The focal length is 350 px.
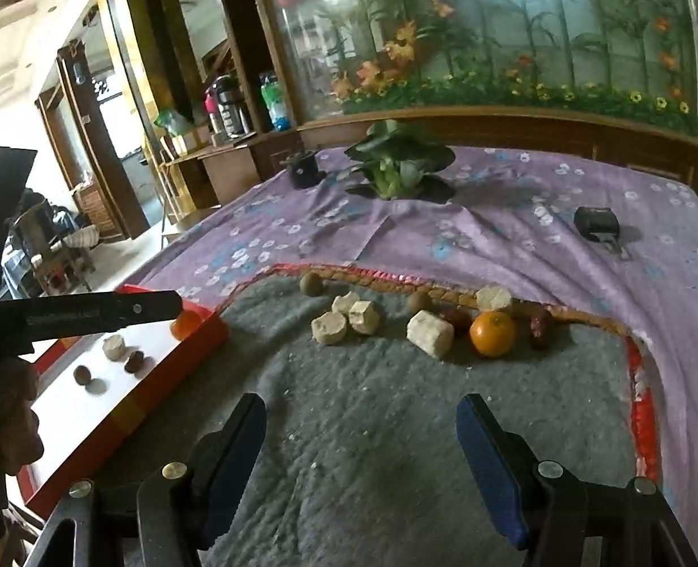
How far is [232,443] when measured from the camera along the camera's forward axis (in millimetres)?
86

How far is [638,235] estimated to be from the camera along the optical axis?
31.2 cm

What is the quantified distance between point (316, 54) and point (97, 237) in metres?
2.74

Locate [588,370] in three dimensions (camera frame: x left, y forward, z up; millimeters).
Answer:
(-168, 197, -58)

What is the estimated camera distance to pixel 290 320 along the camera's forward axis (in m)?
0.31

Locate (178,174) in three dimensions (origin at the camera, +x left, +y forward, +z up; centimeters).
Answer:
(113.4, 205.5, 74.8)

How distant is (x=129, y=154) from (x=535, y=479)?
15.903ft

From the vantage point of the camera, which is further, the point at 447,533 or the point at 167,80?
the point at 167,80

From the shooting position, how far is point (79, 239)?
2.54 meters

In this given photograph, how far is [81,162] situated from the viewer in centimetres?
327.9

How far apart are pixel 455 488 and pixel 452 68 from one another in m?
1.41

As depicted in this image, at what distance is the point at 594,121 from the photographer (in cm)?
89.4

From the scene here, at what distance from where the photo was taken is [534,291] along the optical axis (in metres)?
0.27

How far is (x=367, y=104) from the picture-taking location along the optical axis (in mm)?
1365

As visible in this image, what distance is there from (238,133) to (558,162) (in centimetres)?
171.1

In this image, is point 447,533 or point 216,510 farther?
point 447,533

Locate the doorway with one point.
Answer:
(87, 96)

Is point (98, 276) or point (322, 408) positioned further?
point (98, 276)
